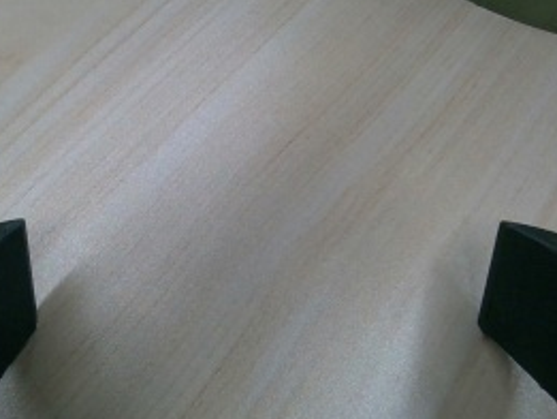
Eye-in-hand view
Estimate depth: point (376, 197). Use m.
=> About 0.116 metres.
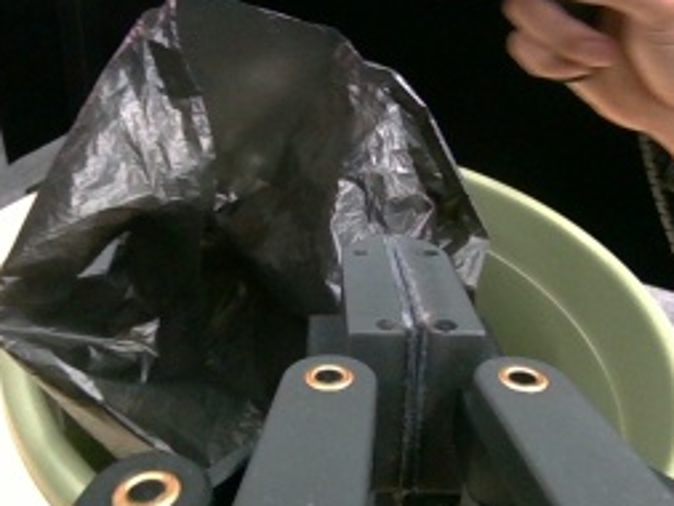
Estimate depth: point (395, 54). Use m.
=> About 1.276 metres.
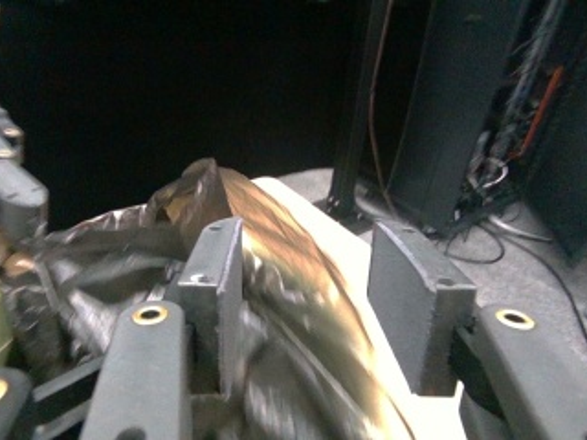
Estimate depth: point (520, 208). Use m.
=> About 2.032 metres.
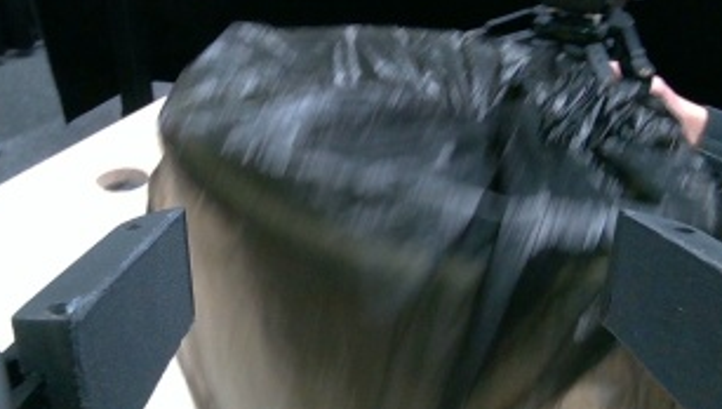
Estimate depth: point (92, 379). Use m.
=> About 0.065 metres.
